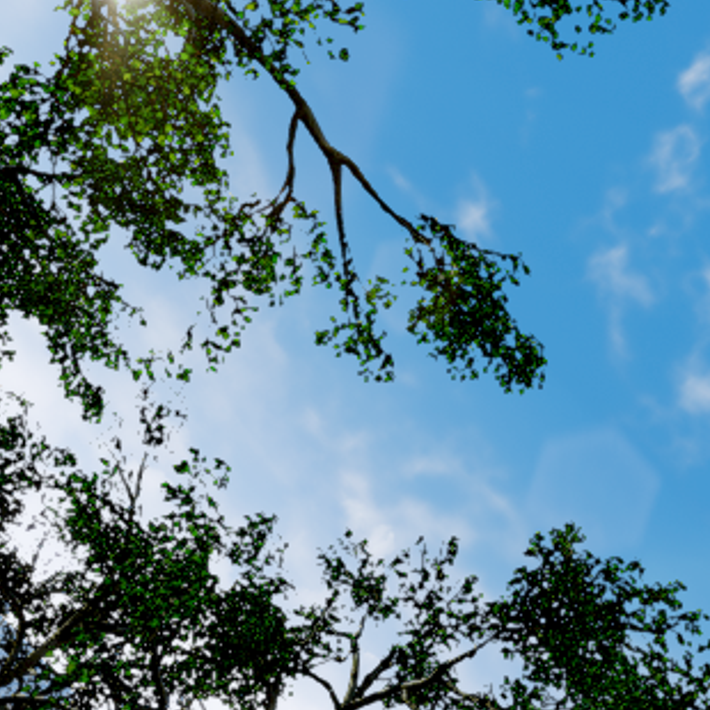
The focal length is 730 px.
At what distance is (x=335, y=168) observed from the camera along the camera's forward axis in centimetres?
2131

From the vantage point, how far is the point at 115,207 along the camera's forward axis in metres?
13.6

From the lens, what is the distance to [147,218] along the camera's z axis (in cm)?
1518

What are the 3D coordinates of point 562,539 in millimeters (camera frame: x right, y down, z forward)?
(3358, 2928, 11132)

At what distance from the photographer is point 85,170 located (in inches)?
563

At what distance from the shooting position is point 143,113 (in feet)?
62.6

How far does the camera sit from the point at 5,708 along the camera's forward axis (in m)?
51.6

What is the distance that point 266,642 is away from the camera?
16075 millimetres

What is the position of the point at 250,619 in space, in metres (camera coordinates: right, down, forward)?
(-1.94, 5.46, 15.61)

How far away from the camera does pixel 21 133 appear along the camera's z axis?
19516mm

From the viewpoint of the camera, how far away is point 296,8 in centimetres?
1392
